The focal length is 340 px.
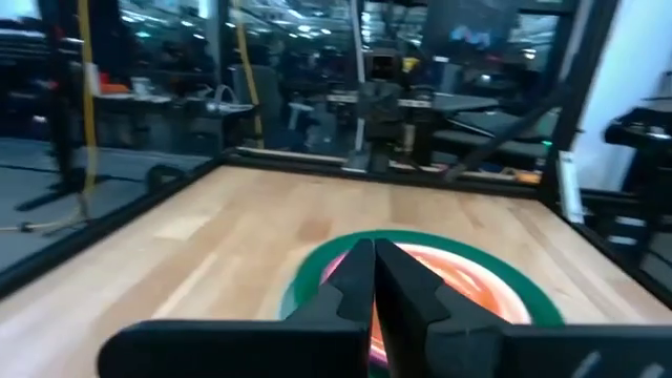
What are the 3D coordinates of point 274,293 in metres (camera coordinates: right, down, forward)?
(-0.072, 0.113, 0.379)

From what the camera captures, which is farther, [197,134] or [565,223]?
[197,134]

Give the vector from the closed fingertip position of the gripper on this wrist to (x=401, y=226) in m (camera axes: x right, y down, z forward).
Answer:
(0.096, 0.038, 0.467)

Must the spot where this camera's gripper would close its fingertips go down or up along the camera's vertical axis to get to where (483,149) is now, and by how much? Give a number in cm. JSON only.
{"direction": "up", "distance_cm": 11.1}

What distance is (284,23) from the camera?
2.89 meters

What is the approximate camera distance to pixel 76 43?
1926 millimetres

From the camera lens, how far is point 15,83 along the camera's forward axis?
195.8 centimetres

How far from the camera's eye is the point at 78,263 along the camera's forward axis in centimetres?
39.6

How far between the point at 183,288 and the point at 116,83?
261.7cm

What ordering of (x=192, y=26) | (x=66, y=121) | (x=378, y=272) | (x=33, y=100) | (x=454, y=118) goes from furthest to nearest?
1. (x=192, y=26)
2. (x=66, y=121)
3. (x=33, y=100)
4. (x=454, y=118)
5. (x=378, y=272)

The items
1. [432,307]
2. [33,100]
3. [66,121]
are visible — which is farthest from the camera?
[66,121]

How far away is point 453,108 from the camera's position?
3.495 feet

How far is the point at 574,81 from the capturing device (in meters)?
0.64

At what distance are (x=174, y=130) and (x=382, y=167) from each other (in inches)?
122.33

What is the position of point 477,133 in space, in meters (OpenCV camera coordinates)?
(0.409, -0.174, 1.003)

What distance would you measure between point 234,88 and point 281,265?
255.1 centimetres

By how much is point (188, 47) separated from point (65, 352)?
3.24 meters

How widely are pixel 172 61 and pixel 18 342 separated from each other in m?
3.24

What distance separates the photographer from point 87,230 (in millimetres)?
443

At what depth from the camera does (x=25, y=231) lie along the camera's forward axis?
6.876ft

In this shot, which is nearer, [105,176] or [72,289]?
[72,289]

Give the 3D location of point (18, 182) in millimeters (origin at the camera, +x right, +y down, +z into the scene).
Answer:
(-2634, -85, 2762)

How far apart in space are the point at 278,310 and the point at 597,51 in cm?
70.7

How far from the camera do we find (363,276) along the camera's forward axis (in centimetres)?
7.7

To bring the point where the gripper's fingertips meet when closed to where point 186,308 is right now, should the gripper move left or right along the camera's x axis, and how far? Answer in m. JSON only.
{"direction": "left", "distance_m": 0.165}

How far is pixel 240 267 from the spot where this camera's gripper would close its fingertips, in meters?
0.34
